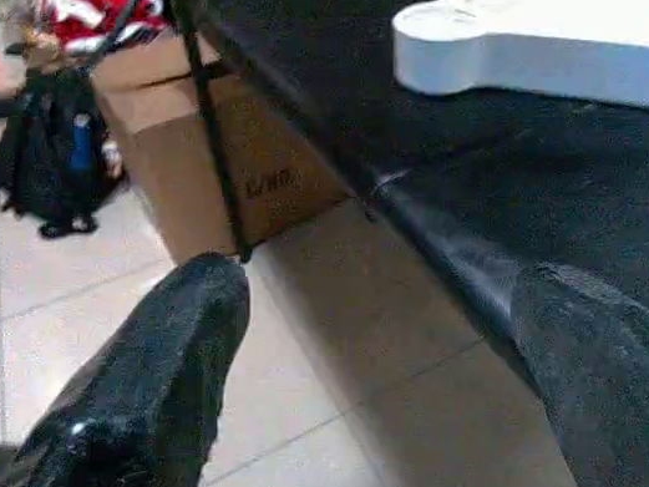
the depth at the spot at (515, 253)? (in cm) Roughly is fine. Somewhere near 18 centimetres.
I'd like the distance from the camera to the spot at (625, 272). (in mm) It's roughly 167 millimetres from the lens.
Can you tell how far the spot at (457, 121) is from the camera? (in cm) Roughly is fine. Depth: 25 centimetres.
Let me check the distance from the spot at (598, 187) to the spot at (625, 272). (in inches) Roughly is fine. Estimated: 2 inches.
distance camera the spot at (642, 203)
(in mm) I'd say 191 millimetres.
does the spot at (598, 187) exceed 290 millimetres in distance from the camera nope
